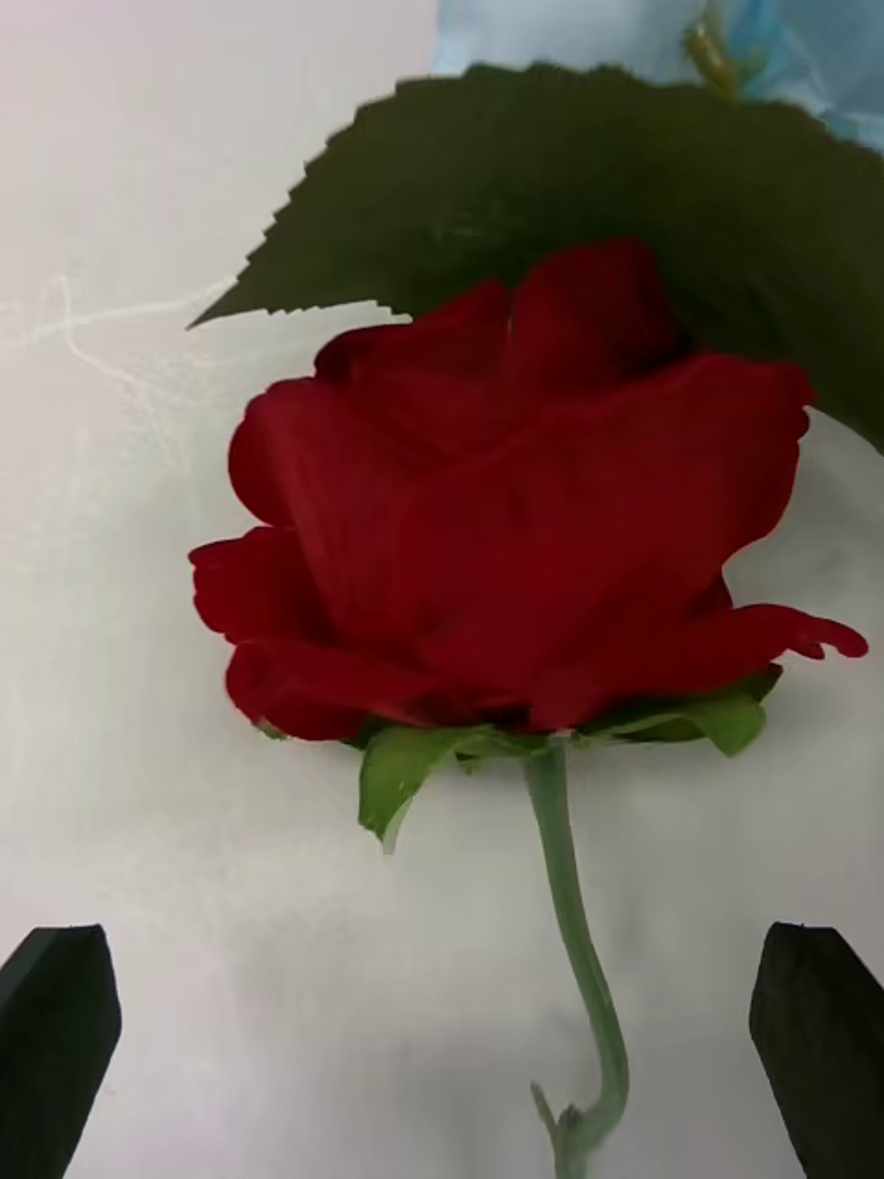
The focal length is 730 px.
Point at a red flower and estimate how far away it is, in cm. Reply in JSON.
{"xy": [560, 498], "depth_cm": 8.0}
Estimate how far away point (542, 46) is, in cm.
8.2
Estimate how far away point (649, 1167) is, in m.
0.151
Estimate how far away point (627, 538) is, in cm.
8.6
